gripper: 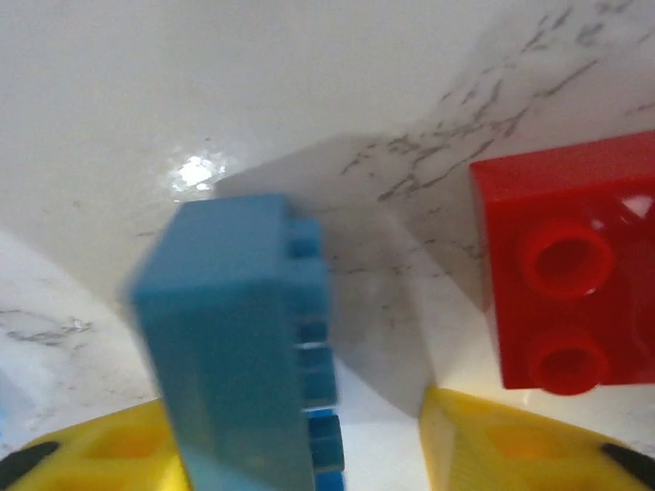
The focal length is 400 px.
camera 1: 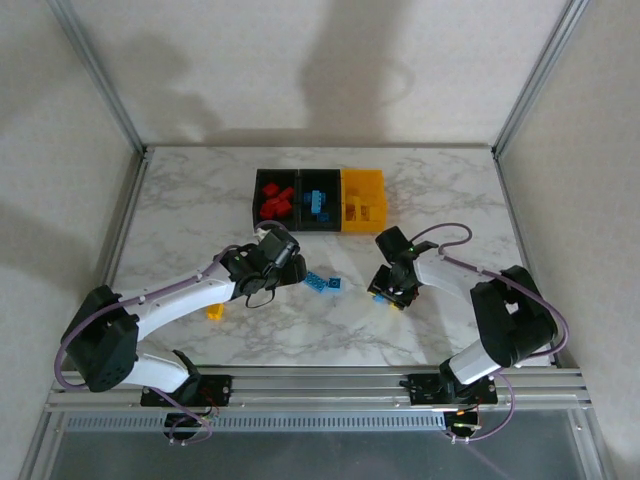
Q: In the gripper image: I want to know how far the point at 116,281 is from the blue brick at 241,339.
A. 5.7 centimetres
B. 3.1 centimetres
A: A. 5.7 centimetres
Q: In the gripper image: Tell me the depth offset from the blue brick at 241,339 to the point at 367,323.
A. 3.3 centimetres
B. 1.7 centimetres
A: A. 3.3 centimetres
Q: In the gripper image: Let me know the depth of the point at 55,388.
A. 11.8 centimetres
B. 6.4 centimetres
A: A. 11.8 centimetres
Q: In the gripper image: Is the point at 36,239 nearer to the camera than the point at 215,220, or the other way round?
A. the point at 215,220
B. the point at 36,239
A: A. the point at 215,220
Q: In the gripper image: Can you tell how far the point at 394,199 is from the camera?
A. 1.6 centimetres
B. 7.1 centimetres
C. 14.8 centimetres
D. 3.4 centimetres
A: B. 7.1 centimetres
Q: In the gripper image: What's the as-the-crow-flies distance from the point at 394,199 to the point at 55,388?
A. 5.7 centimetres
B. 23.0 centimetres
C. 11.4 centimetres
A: C. 11.4 centimetres
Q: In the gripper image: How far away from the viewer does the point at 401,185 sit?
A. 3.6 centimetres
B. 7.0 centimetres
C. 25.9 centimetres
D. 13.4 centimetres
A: B. 7.0 centimetres
